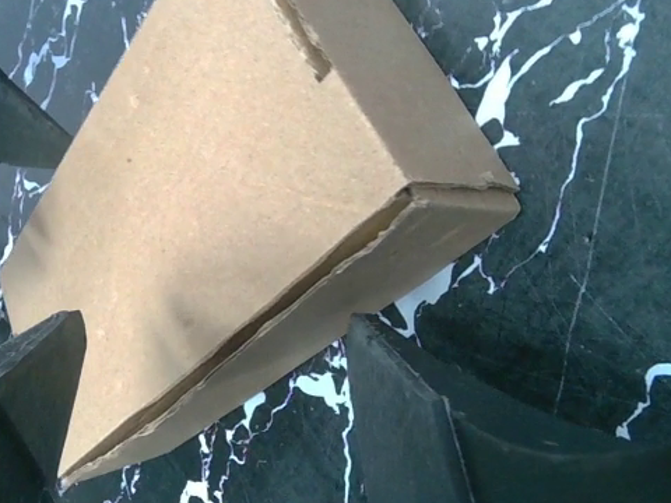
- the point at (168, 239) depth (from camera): 16.3 centimetres
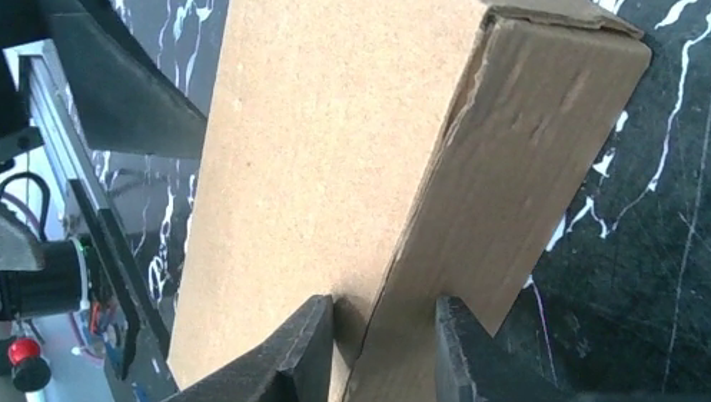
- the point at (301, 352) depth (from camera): 10.4 centimetres
